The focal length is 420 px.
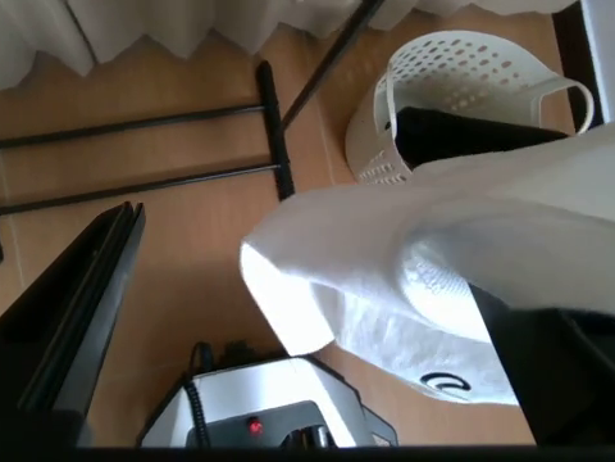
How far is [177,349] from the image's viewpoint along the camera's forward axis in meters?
1.02

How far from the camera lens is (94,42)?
2.804 feet

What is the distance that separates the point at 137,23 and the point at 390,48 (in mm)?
719

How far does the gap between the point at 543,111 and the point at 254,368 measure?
3.998ft

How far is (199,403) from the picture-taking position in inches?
30.80

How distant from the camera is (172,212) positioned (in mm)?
1050

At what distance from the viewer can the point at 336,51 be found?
641 millimetres

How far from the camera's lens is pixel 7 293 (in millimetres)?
931

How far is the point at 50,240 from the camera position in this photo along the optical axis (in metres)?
0.96

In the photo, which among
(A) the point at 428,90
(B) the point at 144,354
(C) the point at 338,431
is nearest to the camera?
(C) the point at 338,431

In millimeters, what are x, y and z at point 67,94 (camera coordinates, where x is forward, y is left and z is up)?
(997, 610, 347)

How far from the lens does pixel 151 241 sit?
103.0 cm

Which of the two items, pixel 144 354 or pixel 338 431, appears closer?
pixel 338 431

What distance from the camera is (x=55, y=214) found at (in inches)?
38.27

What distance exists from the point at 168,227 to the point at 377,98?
1.939 ft

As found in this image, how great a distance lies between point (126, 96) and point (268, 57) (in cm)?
40.0

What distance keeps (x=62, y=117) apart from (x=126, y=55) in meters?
0.23

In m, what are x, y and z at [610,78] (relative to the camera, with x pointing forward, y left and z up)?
(1.307, -0.878, 0.444)

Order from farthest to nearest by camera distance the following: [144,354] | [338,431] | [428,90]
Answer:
[428,90] > [144,354] > [338,431]

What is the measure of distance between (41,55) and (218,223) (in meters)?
0.61

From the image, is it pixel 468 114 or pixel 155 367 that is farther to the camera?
pixel 468 114

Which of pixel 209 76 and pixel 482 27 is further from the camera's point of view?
pixel 482 27

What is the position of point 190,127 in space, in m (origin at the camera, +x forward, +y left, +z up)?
(1.077, 0.312, 0.273)
